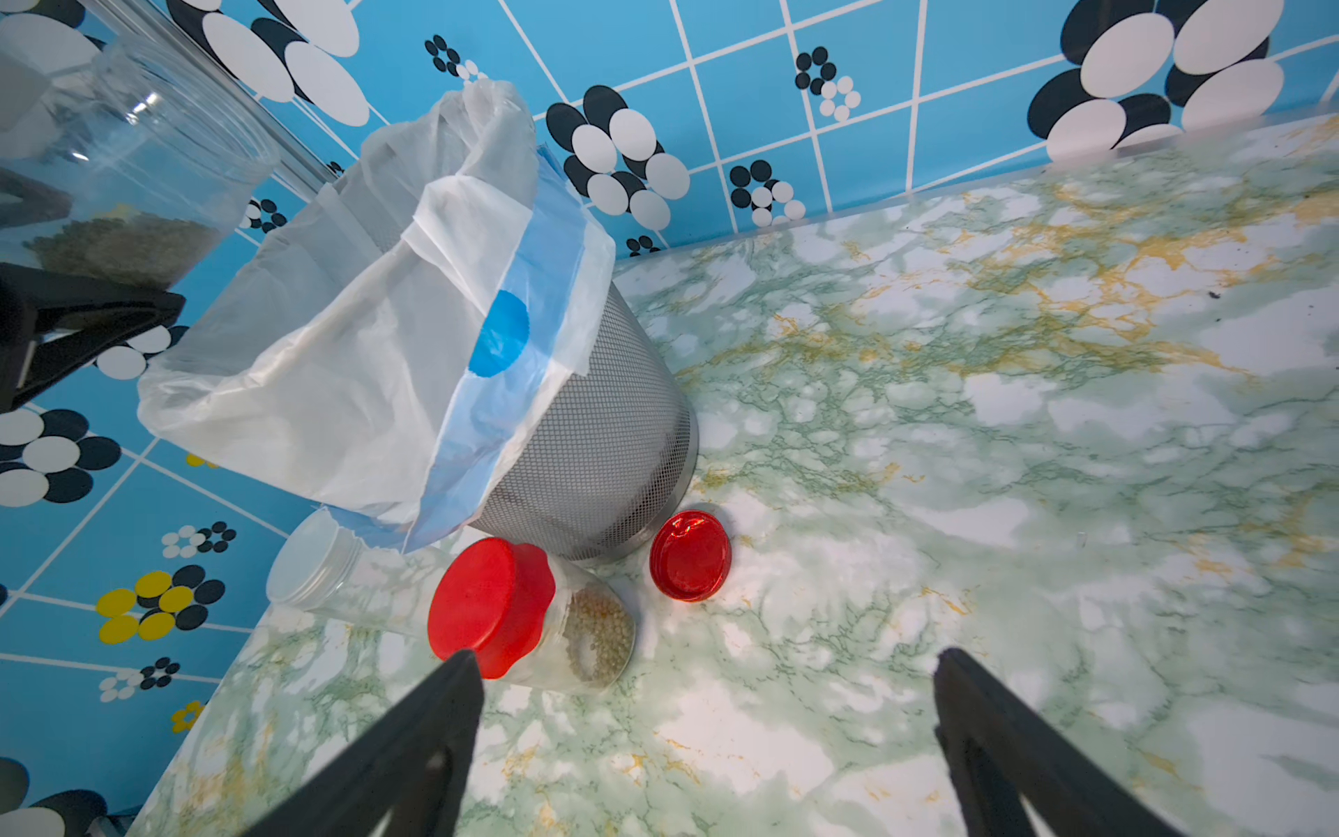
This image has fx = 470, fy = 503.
With the gripper at the image centre, which of its sides is less likely to bump the white bag @ [337, 385], right or left?
[A] right [B] left
A
If the camera pans left, will the white bag @ [337, 385] drift toward the middle of the frame?
[A] yes [B] no
A
